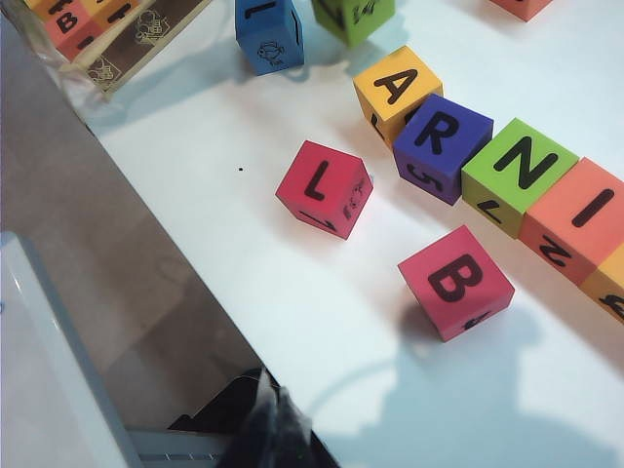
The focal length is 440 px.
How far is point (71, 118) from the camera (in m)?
1.72
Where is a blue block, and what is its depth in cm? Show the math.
Pixel: (445, 134)
Endpoints: (418, 186), (461, 106)
Span in pixels = sqrt((461 - 418)^2 + (186 - 106)^2) = 91 px
Physical span: about 6.7 cm
Distance from the camera = focal length * physical span / span in pixels = 440 * 6.7 / 91 = 32.4 cm
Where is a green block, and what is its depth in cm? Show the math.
Pixel: (517, 168)
Endpoints: (481, 213), (543, 135)
Span in pixels = sqrt((543 - 481)^2 + (213 - 135)^2) = 100 px
Physical span: about 6.6 cm
Distance from the camera = focal length * physical span / span in pixels = 440 * 6.6 / 100 = 29.0 cm
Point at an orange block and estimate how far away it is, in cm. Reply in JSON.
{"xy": [572, 226], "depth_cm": 26.5}
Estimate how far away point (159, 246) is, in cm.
138.4
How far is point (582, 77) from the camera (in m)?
0.35
